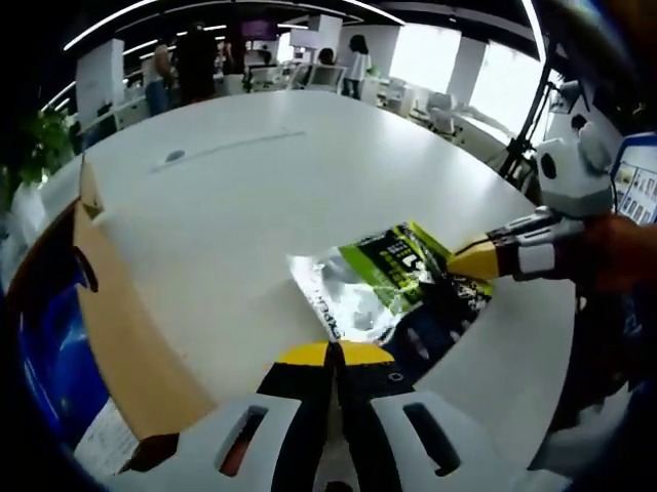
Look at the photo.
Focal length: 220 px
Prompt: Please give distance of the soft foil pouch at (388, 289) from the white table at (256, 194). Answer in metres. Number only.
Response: 0.168

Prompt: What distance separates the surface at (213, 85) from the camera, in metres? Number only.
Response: 1.670

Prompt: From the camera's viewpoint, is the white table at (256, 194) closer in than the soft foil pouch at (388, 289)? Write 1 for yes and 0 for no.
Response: 0

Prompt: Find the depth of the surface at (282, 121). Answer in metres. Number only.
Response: 0.407

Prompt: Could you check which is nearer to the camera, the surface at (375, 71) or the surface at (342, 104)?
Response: surface at (342, 104)

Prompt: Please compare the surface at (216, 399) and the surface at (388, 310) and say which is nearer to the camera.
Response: surface at (216, 399)

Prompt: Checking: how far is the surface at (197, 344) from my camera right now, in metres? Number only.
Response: 0.111

